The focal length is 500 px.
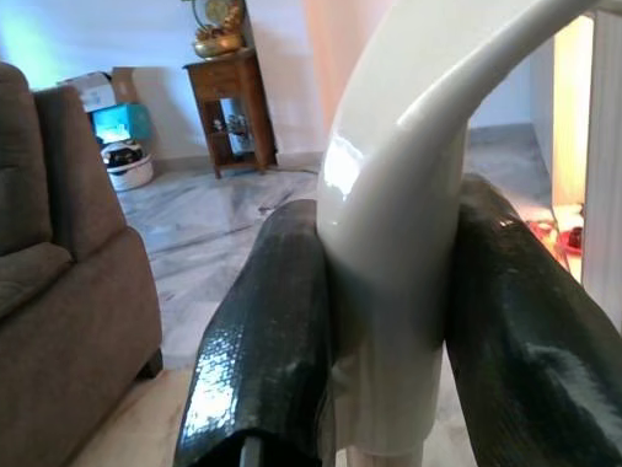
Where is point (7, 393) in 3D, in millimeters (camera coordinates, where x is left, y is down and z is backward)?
(563, 298, -942)

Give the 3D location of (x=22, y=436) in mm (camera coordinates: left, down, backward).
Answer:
(557, 393, -983)

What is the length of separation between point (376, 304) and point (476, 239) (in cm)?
1.7

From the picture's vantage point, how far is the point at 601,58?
39.09 inches

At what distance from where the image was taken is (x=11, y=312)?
0.958m

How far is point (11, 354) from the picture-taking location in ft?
3.106

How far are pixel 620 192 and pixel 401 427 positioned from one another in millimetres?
964

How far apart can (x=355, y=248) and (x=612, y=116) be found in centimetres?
104.5

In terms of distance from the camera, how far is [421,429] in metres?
0.108

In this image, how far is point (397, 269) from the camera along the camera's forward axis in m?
0.071

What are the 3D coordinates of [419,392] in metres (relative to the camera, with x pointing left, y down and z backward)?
(-0.021, 0.030, -0.094)

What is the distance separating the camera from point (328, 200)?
72 millimetres

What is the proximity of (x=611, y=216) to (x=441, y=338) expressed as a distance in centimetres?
104.8

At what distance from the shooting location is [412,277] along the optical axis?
7.2cm

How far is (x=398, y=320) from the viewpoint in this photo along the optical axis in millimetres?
77

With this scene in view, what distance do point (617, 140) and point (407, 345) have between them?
39.07 inches

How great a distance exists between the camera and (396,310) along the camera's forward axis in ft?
0.248

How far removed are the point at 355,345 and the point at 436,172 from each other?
34 millimetres
